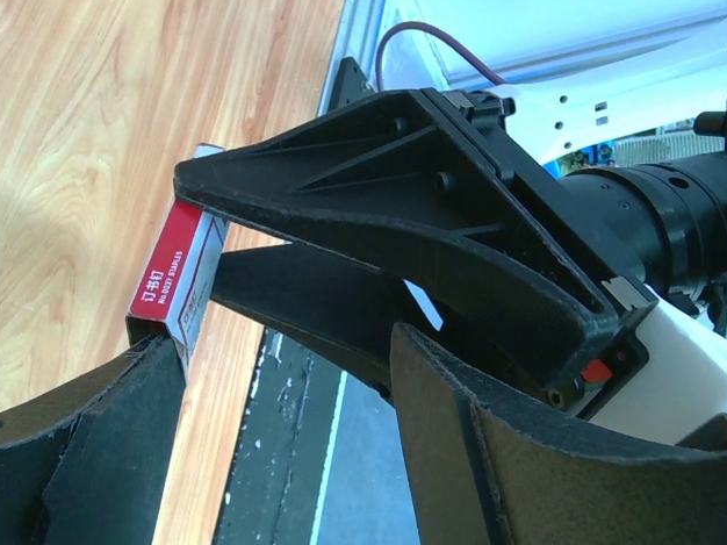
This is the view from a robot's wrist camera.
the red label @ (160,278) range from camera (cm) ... 13.1
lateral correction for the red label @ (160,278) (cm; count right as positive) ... -3.2
